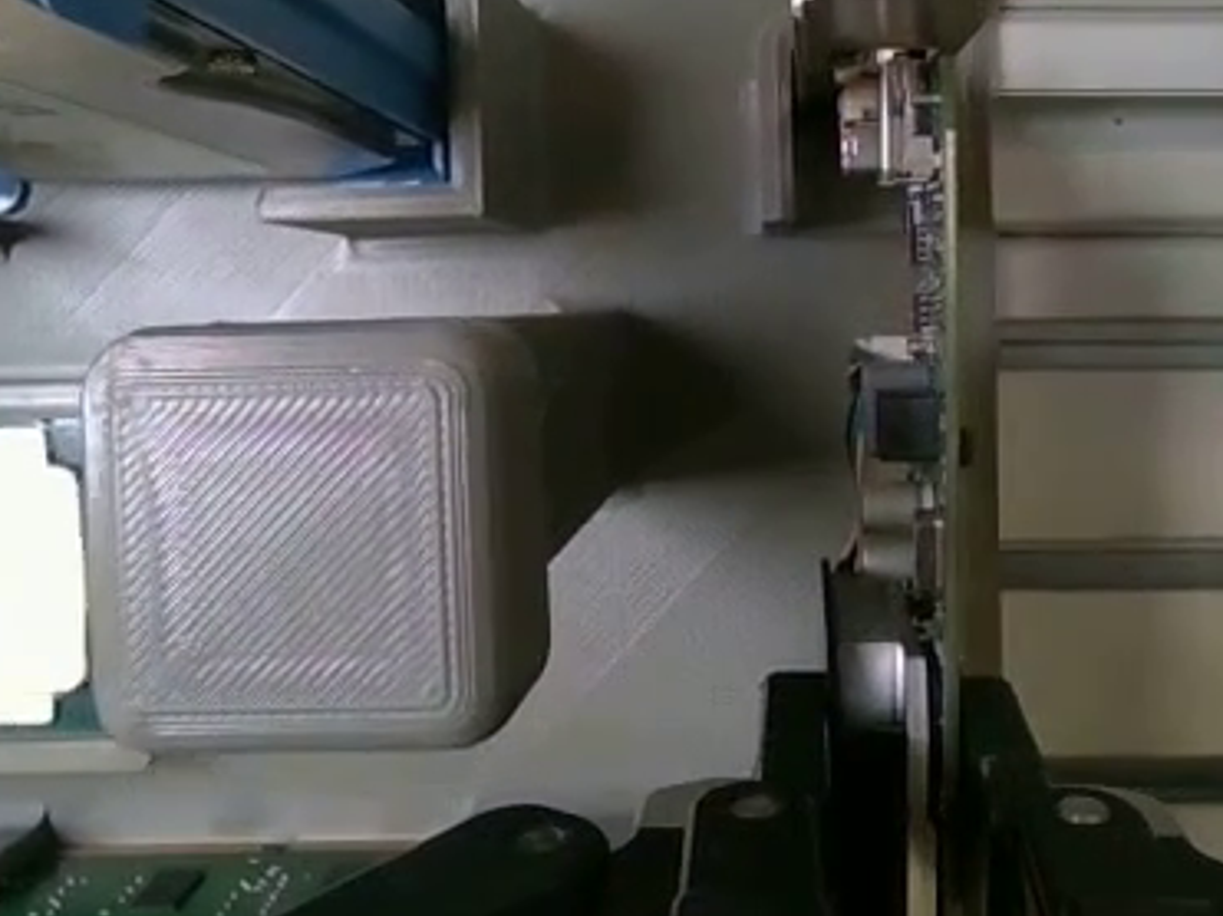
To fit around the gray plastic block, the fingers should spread 3 centimeters.
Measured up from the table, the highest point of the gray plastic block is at 15 centimeters.
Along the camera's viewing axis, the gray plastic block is 8 centimeters out.
